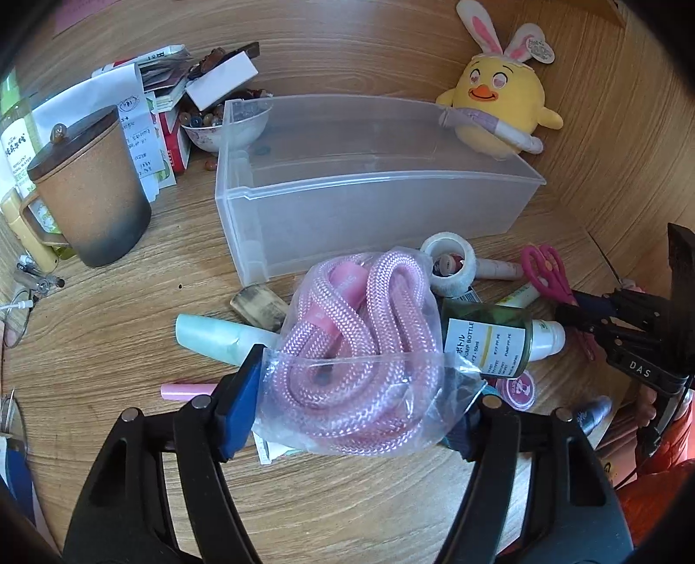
what is distance of the green pump bottle at pixel (487, 339) to the camera
Answer in m. Just the number.

0.112

How far from the camera would you say the surface at (495, 197) is in m? Just the number.

0.178

The surface at (353, 100) — depth in m? Just the number.

0.223

Measure the surface at (353, 100) to the green pump bottle at pixel (487, 339), straight line. Answer in m. Just the number.

0.243

What is the depth value of the surface at (266, 234) in m? Just the number.

0.135

